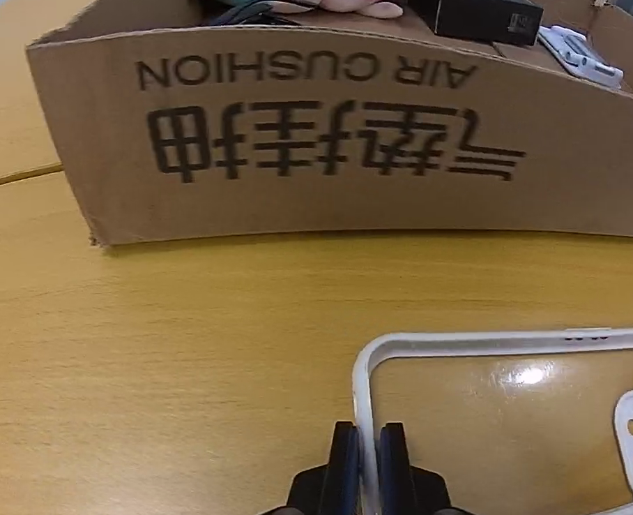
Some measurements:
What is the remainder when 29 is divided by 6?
Five

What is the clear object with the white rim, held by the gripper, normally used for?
Protecting a mobile phone

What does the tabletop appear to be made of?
The tabletop appears to be made of wood or a wood-effect laminate.

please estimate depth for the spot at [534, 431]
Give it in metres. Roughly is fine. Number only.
0.12

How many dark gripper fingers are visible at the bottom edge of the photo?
Two

